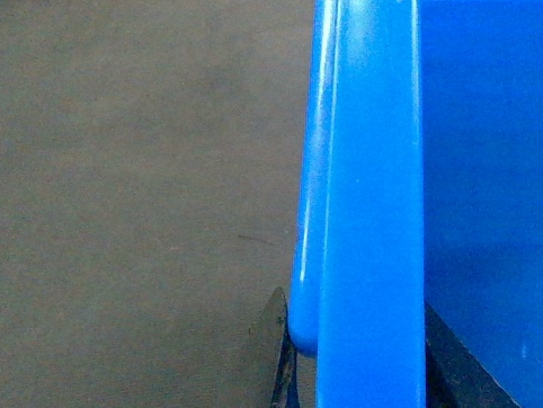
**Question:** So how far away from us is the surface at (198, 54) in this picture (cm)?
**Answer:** 67.4 centimeters from the camera.

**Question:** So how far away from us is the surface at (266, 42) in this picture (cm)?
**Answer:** 66.8 centimeters from the camera.

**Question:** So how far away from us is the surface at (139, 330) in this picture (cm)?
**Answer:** 37.9 centimeters from the camera.

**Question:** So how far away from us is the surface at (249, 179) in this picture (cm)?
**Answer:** 48.0 centimeters from the camera.

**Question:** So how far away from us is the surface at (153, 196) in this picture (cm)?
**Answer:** 48.5 centimeters from the camera.

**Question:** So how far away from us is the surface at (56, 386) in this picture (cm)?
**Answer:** 35.8 centimeters from the camera.

